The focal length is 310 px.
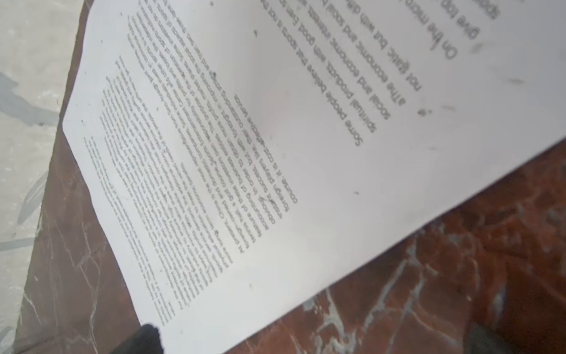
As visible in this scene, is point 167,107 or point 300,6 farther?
point 167,107

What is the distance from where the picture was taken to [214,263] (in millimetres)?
172

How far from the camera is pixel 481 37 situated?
0.08 m

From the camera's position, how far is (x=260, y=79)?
0.13 metres

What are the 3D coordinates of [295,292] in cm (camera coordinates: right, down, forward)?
(0.6, 4.7, 13.7)

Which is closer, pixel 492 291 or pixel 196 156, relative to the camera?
pixel 492 291

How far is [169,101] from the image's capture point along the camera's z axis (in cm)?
17.7

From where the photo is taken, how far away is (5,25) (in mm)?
241

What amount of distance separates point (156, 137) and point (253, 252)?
92mm

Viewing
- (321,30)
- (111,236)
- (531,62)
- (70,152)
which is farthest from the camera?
(70,152)

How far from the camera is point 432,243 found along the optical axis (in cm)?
9.7

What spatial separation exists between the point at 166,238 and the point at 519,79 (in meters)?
0.19

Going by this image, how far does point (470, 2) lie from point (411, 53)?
0.063ft

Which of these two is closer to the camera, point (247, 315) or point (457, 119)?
point (457, 119)

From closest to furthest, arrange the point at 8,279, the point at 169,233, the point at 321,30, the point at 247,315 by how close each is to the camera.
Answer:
1. the point at 321,30
2. the point at 247,315
3. the point at 169,233
4. the point at 8,279

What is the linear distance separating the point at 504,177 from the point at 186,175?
0.486ft

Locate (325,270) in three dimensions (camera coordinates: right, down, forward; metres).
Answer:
(0.018, 0.035, 0.125)

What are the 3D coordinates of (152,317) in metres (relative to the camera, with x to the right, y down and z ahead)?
(-0.087, 0.089, 0.224)

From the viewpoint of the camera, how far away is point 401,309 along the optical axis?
107mm

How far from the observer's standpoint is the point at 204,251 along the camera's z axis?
0.17m

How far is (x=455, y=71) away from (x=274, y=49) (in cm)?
7.0

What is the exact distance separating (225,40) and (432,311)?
0.13 metres

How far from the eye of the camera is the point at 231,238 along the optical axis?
159mm
